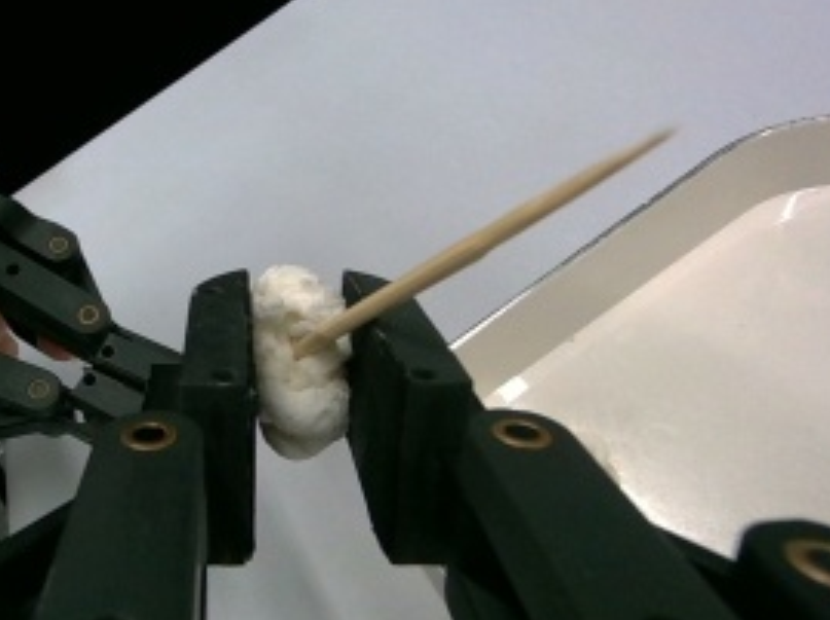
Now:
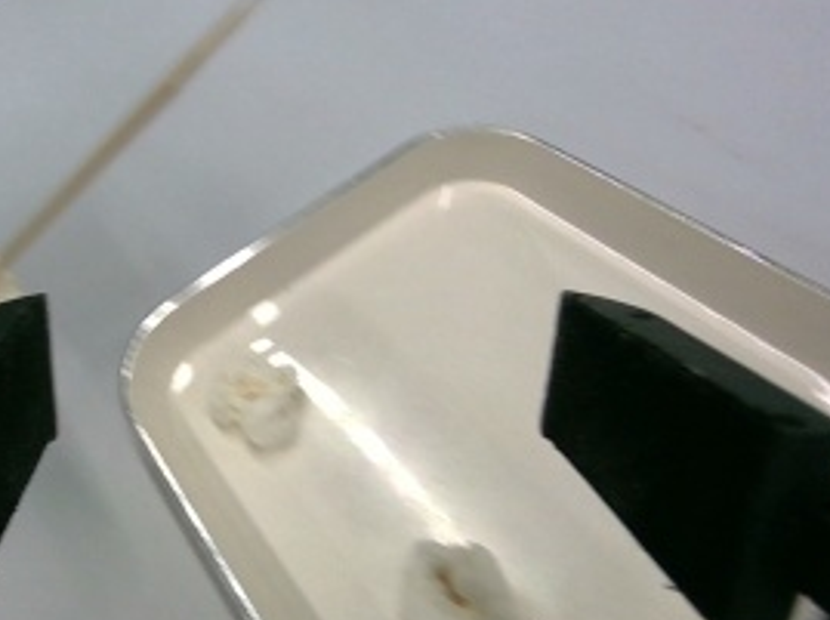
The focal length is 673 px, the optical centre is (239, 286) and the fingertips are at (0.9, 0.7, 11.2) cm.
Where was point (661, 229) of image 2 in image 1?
out of view
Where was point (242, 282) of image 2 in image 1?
[515, 337]
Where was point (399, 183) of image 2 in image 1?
[716, 195]
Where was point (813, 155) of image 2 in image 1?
out of view
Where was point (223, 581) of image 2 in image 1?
out of view
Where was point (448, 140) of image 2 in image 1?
[783, 135]
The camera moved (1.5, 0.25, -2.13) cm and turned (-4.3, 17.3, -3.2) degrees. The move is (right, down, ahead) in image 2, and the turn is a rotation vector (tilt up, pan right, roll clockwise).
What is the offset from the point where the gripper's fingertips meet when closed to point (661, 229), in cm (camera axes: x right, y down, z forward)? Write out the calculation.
Same point in image 1: out of view, so can't triangulate
Depth: about 18.0 cm
Right of the camera = (x - centre x) * depth / focal length = (661 - 239) * 18.0 / 673 = 11.3 cm
Down from the camera = (y - centre y) * depth / focal length = (229 - 286) * 18.0 / 673 = -1.5 cm
Offset = (right, down, depth) - fingertips = (11.3, -1.5, 18.0) - (0.9, 0.7, 11.2) = (10.4, -2.2, 6.8) cm
Would closing now pinch that exact spot? no
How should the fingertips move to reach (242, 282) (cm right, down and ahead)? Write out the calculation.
Same point in image 1: (515, 337)
Lens distortion: small
Without the rotation = (515, 337) rotated by (4.3, -17.3, 3.2) degrees = (296, 293)
Shift in x = 296 - 242 = 54 px
Pixels from centre = 296 - 239 = 57 px
Depth = (focal length * move right - pixels from centre * move ahead) / shift = (673 * 1.5 - 57 * (-2.13)) / 54 = (1009.5 - (-121.41)) / 54 = 1130.91 / 54 = 20.9 cm
Right of the camera = (x - centre x) * depth / focal length = (242 - 239) * 20.9 / 673 = 0.1 cm
Down from the camera = (y - centre y) * depth / focal length = (282 - 286) * 20.9 / 673 = -0.1 cm
Offset = (right, down, depth) - fingertips = (0.1, -0.1, 20.9) - (0.9, 0.7, 11.2) = (-0.8, -0.8, 9.7) cm
Would closing now pinch that exact spot? no
